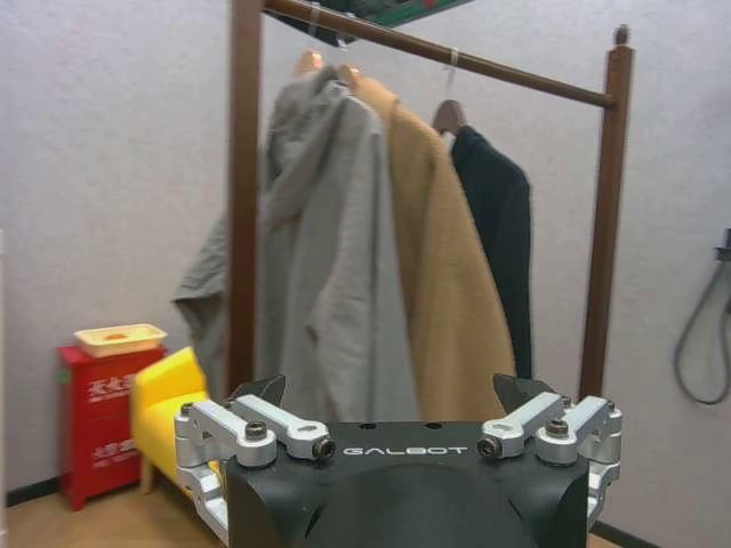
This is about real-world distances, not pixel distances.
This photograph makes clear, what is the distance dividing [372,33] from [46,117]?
5.262ft

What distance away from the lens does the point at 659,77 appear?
1563 millimetres

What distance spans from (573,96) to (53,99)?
5.939 feet

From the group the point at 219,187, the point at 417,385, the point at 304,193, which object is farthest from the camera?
the point at 219,187

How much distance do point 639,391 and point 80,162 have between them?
230.0cm

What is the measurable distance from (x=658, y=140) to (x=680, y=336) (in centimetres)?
68.7

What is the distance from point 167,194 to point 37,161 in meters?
0.49

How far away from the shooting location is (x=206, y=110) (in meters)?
2.11

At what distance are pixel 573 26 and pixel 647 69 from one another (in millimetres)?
345

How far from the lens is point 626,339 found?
1653 mm

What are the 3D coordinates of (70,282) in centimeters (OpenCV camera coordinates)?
(-118.5, 1.2, 176.7)

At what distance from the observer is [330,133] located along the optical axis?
0.50m

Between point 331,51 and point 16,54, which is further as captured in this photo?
point 331,51

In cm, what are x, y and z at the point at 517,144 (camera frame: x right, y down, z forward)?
(63.7, -57.9, 191.6)

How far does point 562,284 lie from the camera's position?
1.81 m

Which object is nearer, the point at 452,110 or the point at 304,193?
the point at 304,193

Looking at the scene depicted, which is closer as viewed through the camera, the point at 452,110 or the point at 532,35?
the point at 452,110

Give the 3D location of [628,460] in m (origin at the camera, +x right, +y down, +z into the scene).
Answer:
(0.948, 0.662, 1.629)

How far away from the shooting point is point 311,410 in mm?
511

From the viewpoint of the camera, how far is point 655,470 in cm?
160.4

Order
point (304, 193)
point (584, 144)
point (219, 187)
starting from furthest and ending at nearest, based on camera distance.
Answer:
point (219, 187) > point (584, 144) > point (304, 193)

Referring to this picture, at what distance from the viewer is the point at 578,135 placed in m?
1.75

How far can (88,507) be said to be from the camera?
1.66 m
